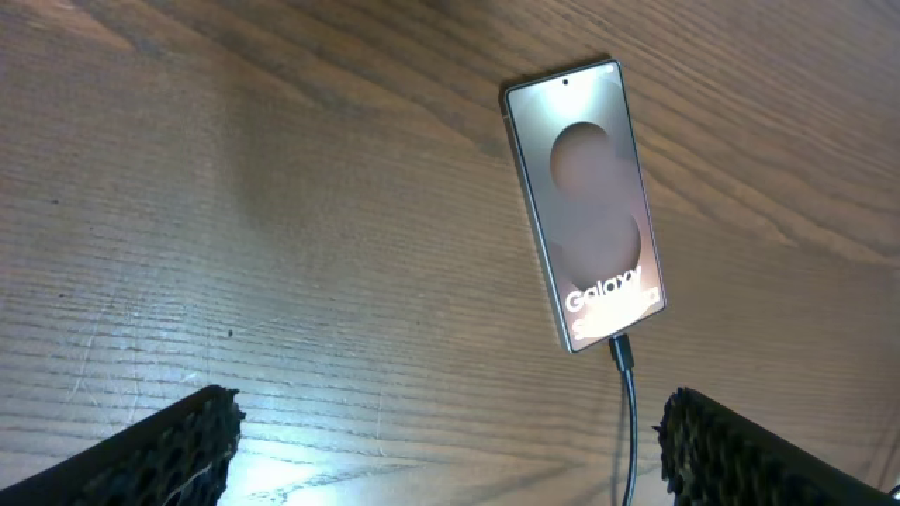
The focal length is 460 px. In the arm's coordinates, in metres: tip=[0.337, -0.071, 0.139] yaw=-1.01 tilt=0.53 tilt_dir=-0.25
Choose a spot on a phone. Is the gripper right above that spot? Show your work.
Phone: at (567, 118)
Where the gripper would land: (337, 291)
Error right in the image ~ 0.125 m
Error up in the image ~ 0.092 m
Image right, in the arm's axes = (cos(yaw), sin(yaw)) = (cos(-1.01), sin(-1.01)) = (0.532, -0.847)
Image up, in the arm's axes = (-sin(yaw), cos(yaw)) = (0.847, 0.532)
Move = error right * image right + error up * image up = 0.125 * (0.532, -0.847) + 0.092 * (0.847, 0.532) = (0.144, -0.057) m
New position = tip + move = (0.337, -0.071) + (0.144, -0.057) = (0.481, -0.128) m
Length of the move = sqrt(0.144**2 + (-0.057)**2) = 0.155 m
Lined up (within 0.02 m)? 0.155 >= 0.02, so no
